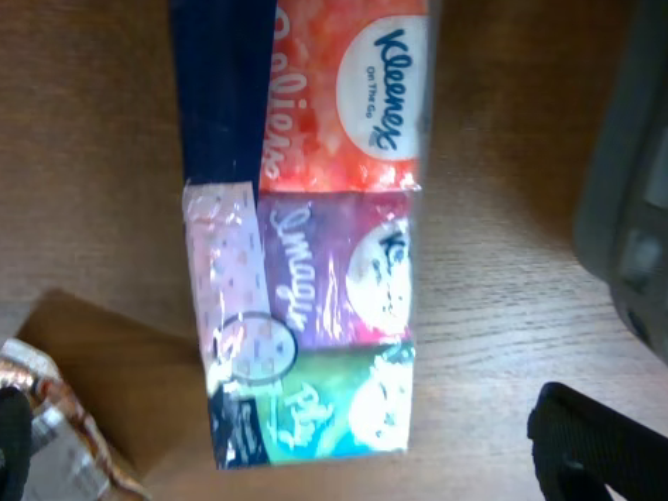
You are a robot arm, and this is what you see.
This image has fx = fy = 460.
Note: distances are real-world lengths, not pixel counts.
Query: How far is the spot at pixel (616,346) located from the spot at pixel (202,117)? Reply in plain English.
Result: A string stretched from the spot at pixel (616,346) to the spot at pixel (202,117) would measure 24.2 cm.
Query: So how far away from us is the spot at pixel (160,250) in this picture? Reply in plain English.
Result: The spot at pixel (160,250) lies at roughly 18.6 cm from the camera.
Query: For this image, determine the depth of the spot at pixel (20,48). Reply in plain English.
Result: Looking through the camera, the spot at pixel (20,48) is about 15.0 cm away.
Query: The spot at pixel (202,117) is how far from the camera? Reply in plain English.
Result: The distance from the camera to the spot at pixel (202,117) comes out to 11.7 cm.
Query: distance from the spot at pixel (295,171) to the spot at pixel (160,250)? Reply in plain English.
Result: The spot at pixel (295,171) and the spot at pixel (160,250) sit about 8.8 cm from each other.
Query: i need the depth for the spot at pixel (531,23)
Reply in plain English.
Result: From where the picture was taken, the spot at pixel (531,23) is about 18.0 cm away.
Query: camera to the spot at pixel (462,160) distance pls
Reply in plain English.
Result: From the lens, the spot at pixel (462,160) is about 19.6 cm away.
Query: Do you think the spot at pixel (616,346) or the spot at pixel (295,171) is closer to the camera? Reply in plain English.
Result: In the comparison between the spot at pixel (616,346) and the spot at pixel (295,171), the closer to the camera is the spot at pixel (295,171).
